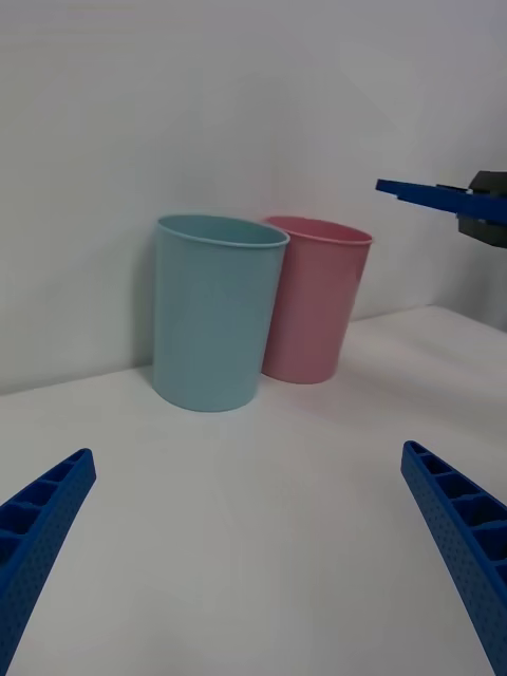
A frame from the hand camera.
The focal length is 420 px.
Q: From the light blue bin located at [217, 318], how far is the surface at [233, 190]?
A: 22.7 centimetres
